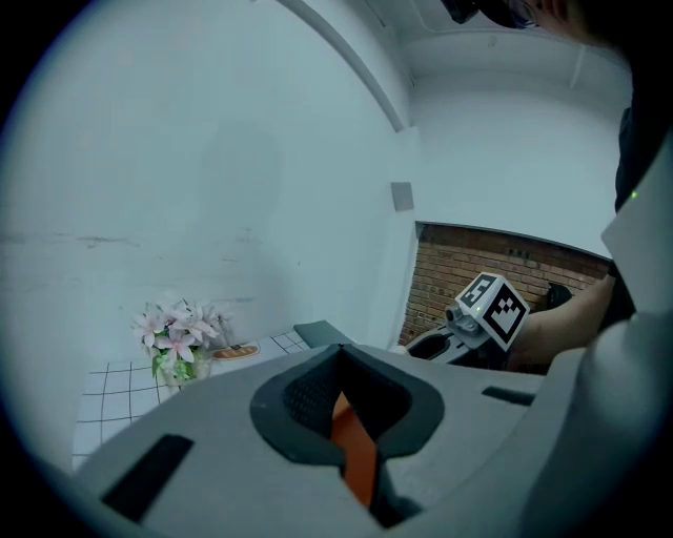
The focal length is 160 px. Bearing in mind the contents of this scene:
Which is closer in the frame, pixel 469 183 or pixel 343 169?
pixel 343 169

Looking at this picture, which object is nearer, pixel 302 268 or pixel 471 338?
pixel 471 338

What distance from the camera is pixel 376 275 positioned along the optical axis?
3.635 feet

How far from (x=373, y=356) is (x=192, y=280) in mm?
442

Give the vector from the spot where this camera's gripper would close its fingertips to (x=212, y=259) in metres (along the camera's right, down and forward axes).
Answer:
(-0.325, -0.076, 0.235)

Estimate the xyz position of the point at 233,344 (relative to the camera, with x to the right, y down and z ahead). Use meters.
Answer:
(-0.318, 0.235, 0.411)

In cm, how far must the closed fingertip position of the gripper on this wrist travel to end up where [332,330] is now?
54.6

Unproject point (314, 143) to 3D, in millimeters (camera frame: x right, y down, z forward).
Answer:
(-84, -465, 501)

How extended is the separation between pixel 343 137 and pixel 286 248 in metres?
0.570

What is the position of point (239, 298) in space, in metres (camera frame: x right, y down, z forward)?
(-0.286, 0.091, 0.417)

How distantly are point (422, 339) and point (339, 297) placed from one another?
1.946ft

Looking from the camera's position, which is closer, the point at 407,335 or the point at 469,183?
the point at 469,183

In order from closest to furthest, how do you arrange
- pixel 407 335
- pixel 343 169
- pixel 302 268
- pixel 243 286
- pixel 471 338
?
pixel 471 338 → pixel 243 286 → pixel 302 268 → pixel 343 169 → pixel 407 335

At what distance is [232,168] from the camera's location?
33.0 centimetres

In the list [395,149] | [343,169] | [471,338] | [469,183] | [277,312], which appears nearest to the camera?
[471,338]

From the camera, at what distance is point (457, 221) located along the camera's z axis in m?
0.942

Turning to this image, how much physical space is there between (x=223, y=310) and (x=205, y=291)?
75mm

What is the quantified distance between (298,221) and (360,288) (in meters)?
0.576

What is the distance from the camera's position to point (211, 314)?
0.935 feet

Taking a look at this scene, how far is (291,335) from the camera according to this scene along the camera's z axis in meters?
0.542

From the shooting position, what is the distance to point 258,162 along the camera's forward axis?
0.376 m

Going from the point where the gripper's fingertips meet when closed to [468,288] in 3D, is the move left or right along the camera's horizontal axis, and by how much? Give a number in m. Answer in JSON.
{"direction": "right", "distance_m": 0.192}

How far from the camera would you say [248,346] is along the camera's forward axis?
0.425 m

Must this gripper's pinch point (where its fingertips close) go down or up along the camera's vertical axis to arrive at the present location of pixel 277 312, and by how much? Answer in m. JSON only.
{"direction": "down", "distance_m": 0.104}

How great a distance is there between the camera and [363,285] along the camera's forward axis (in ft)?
3.198

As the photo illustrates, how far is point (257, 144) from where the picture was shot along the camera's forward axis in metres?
0.356

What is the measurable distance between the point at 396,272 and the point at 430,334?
99.5 cm
